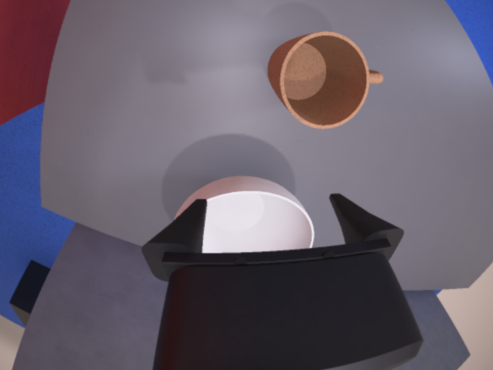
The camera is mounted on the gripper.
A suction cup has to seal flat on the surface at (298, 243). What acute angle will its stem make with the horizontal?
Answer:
11 deg
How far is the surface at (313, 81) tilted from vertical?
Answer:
90 deg
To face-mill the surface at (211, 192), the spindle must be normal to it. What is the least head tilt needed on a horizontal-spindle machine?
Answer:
4 deg
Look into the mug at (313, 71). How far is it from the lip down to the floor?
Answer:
6.6 centimetres
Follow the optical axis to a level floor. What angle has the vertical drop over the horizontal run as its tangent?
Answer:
56 deg
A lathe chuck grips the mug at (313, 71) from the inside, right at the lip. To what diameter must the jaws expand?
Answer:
7.0 centimetres
